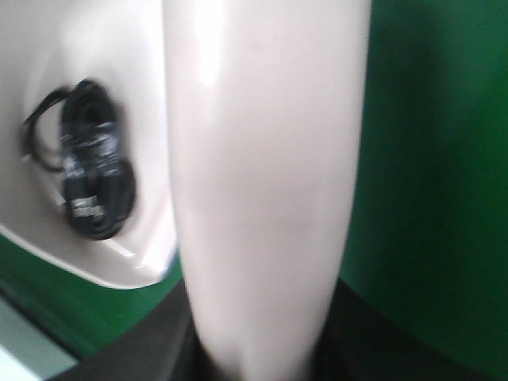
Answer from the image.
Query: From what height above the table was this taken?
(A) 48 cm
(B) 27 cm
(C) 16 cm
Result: (B) 27 cm
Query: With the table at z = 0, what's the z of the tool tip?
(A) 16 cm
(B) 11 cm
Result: (A) 16 cm
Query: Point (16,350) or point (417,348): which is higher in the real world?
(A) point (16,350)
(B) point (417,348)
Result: (B) point (417,348)
